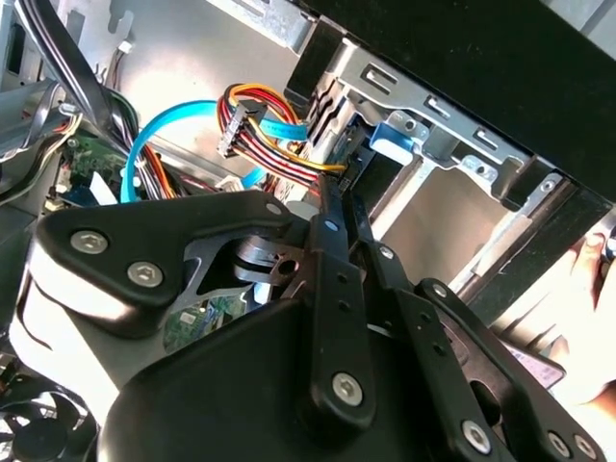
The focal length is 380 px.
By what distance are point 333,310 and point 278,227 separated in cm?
3.8

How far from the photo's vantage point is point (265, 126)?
0.595 feet

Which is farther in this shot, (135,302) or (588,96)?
(588,96)

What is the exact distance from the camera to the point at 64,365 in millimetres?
71

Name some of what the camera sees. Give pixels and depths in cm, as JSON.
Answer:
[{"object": "disk", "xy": [393, 138], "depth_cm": 14.6}]

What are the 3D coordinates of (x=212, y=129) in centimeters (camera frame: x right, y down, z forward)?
(-7.5, -7.9, 30.2)

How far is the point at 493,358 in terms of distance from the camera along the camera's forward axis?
97mm

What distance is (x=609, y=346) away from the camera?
380mm

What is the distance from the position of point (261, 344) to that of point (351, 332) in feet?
0.06

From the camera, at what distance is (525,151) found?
138 millimetres

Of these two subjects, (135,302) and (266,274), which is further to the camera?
(266,274)

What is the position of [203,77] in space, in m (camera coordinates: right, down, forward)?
(-0.077, -0.113, 0.283)

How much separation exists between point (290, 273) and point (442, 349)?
4.9 centimetres

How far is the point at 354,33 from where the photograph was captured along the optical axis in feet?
0.37

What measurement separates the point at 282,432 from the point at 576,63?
0.448 feet

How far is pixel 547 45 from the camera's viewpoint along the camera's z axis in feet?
0.38

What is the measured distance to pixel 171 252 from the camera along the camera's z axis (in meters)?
0.08

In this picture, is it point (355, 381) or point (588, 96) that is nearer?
point (355, 381)
